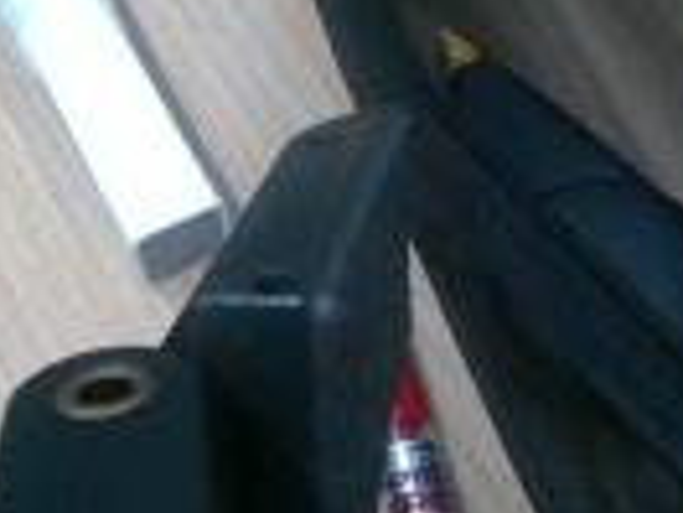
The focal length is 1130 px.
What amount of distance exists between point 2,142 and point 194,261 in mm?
57

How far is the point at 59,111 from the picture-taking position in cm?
24.5

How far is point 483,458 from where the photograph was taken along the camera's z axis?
0.217 m

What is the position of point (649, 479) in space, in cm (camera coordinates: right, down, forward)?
(4.2, 3.0, 15.2)

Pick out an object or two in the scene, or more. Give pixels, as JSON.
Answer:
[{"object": "black mesh pouch", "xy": [654, 173]}]

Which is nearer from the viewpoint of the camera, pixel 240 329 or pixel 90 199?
pixel 240 329

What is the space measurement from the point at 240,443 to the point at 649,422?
84 millimetres

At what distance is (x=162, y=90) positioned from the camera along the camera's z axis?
0.883 feet

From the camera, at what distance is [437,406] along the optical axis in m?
0.223

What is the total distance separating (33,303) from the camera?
24.1 centimetres

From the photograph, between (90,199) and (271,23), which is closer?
(90,199)

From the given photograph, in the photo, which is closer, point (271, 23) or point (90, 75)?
point (90, 75)

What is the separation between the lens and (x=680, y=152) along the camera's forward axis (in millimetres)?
238

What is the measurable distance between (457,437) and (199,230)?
65 mm

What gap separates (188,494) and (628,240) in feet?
0.543

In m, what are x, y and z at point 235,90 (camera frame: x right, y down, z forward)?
(-0.024, -0.039, 0.269)

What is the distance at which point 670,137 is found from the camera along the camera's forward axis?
0.240 metres

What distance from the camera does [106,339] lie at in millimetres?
235
